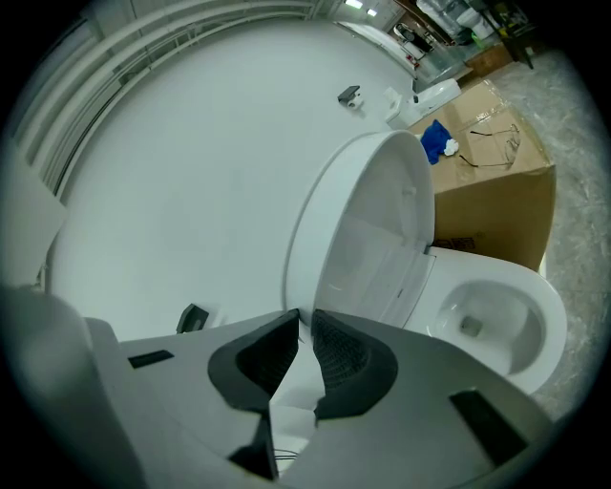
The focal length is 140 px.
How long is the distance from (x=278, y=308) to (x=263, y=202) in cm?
50.2

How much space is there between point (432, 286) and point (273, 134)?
94.8 cm

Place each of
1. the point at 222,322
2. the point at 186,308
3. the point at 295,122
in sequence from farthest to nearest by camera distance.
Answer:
the point at 295,122, the point at 222,322, the point at 186,308

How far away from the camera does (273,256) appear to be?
65.3cm

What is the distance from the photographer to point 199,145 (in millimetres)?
551

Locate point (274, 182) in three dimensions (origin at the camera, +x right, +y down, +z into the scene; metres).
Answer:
(-0.150, -0.281, 0.662)

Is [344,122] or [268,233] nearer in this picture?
[268,233]

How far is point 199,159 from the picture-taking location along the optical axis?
555 millimetres

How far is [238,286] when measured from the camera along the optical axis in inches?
23.73

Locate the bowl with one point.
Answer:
[495,321]

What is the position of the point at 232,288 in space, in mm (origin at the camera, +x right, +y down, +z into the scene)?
(-330, 217, 595)

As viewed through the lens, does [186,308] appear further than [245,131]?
No

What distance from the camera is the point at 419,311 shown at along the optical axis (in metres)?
0.322

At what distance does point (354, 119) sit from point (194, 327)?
5.142ft

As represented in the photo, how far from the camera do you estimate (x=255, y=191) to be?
0.636 m

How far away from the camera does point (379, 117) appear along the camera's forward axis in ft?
2.983

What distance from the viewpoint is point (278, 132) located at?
2.200 ft

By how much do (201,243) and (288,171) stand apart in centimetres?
53.5
